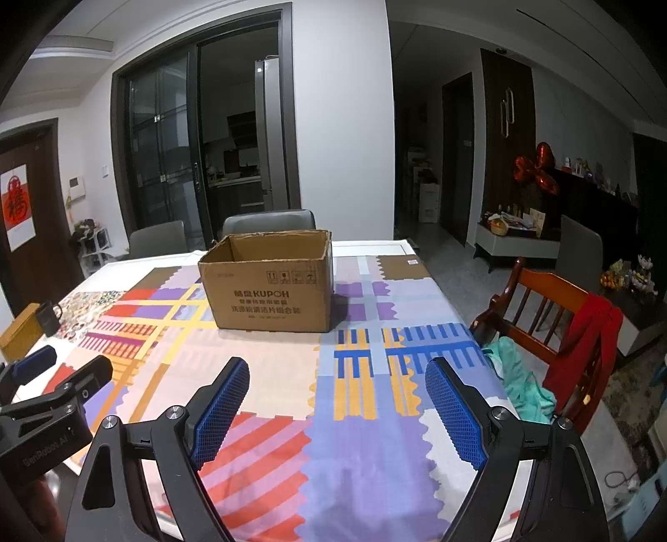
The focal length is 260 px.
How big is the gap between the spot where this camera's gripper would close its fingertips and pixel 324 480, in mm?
214

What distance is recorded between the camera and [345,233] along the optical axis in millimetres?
1663

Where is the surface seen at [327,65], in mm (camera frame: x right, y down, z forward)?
(-55, -1310, 1102)

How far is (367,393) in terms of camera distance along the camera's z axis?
1.143ft

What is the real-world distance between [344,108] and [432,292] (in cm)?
127.5

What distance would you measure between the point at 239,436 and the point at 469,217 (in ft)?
9.78

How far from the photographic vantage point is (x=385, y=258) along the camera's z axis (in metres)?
0.76

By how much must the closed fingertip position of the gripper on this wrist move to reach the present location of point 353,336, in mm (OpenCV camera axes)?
(28, 52, 332)

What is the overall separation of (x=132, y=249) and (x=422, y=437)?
1358 mm

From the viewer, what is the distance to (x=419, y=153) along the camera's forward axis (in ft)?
11.48

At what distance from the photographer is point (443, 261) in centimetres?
242.4

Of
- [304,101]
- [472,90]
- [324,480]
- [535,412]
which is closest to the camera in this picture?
[324,480]

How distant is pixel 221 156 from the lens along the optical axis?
338.0 cm

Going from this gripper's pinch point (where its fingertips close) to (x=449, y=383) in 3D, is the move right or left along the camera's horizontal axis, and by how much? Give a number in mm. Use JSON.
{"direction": "right", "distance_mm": 43}

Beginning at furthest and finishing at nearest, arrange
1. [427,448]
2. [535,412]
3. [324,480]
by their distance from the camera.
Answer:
[535,412] > [427,448] > [324,480]

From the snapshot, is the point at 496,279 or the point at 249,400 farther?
the point at 496,279

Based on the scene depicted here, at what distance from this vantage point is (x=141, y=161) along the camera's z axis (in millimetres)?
1438

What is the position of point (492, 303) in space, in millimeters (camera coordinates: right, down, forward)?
(430, 45, 620)

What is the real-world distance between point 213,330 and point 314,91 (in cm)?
143.7

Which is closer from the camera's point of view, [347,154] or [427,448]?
[427,448]

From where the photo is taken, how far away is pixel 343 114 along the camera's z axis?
1271 millimetres

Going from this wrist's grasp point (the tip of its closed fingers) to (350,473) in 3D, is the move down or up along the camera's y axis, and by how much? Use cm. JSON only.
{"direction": "down", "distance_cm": 18.0}

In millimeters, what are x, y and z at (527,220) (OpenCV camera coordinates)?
(1936, -673, 2021)

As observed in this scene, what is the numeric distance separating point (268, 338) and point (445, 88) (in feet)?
12.16

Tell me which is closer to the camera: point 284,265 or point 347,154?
point 284,265

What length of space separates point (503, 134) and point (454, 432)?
275.8 cm

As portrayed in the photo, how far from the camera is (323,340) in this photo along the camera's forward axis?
1.499 ft
